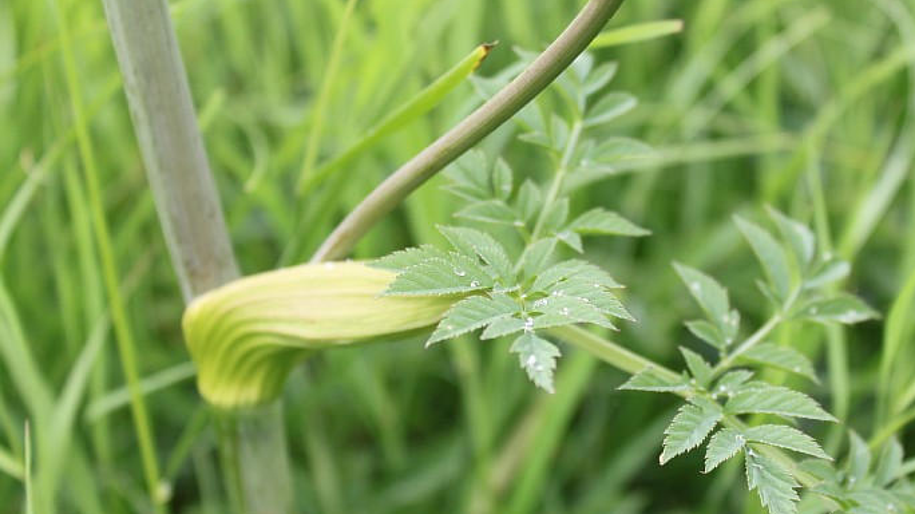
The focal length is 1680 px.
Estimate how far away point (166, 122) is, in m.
0.311
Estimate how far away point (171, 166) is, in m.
0.316
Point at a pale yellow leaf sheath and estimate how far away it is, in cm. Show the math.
Location: (293, 325)
Edge pixels: (191, 352), (456, 296)
Size in the image = √((456 − 191)² + (352 − 296)²) = 271 px
Actual size ≈ 5.0 cm
Distance = focal length × actual size ÷ size in the image = 1680 × 5.0 ÷ 271 = 31.0 cm
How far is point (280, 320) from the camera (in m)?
0.308
